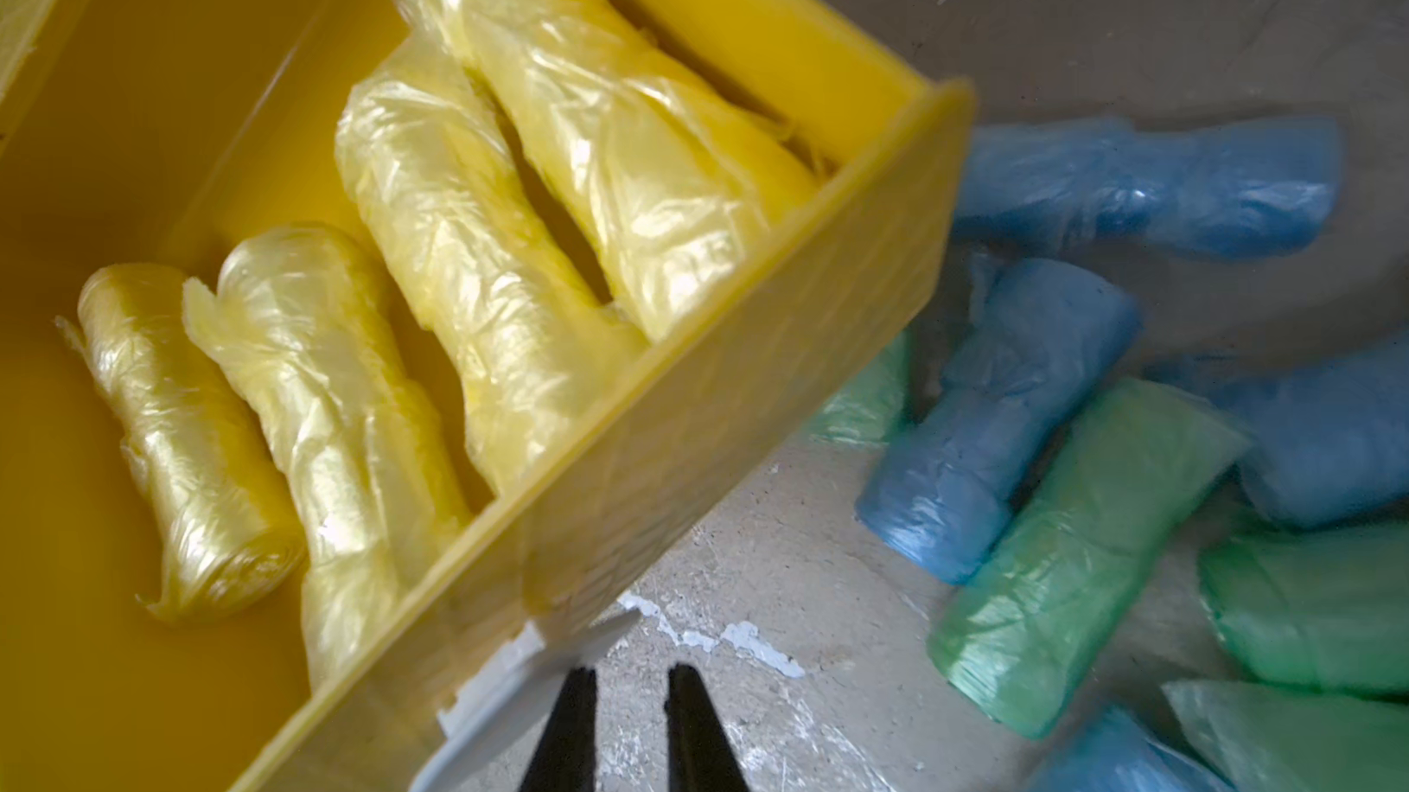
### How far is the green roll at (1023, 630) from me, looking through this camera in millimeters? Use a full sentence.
The photo places the green roll at (1023, 630) at a depth of 176 millimeters.

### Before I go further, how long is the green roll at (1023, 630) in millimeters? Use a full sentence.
The true length of the green roll at (1023, 630), not its pixel size, is 105 millimeters.

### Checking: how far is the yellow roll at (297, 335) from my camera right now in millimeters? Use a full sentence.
The range from the camera to the yellow roll at (297, 335) is 129 millimeters.

